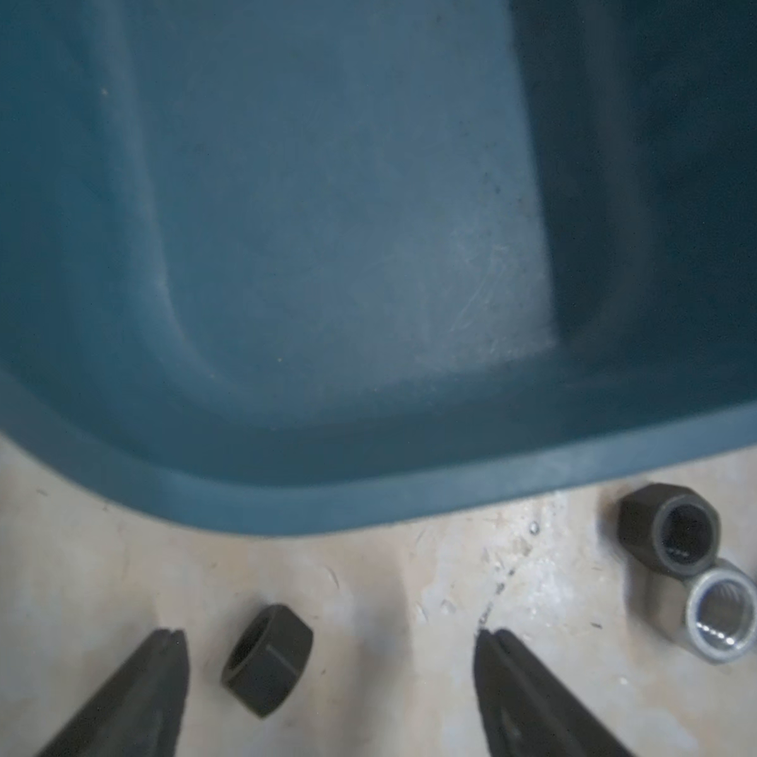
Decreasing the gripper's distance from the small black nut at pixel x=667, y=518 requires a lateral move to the right.
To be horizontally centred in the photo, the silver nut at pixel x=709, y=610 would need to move left.
